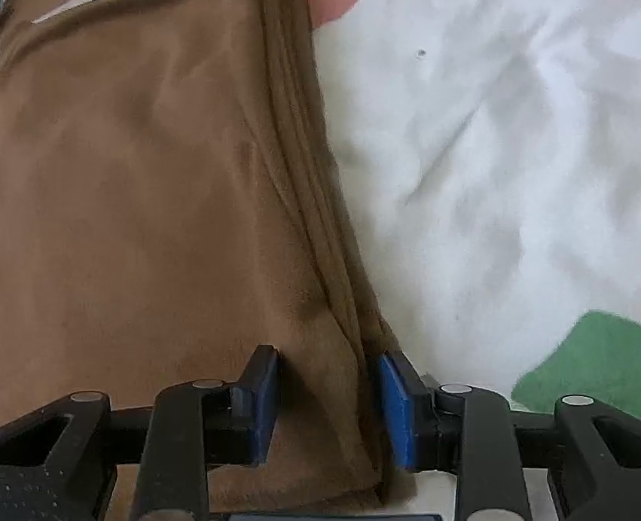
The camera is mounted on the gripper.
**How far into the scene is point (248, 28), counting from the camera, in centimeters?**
About 23.3 cm

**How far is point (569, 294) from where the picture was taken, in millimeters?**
About 160 mm

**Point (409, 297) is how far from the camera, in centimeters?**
About 18.6 cm

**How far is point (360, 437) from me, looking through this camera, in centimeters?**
About 14.3 cm

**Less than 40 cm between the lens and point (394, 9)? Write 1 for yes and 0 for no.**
1

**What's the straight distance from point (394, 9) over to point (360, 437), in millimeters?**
About 196 mm

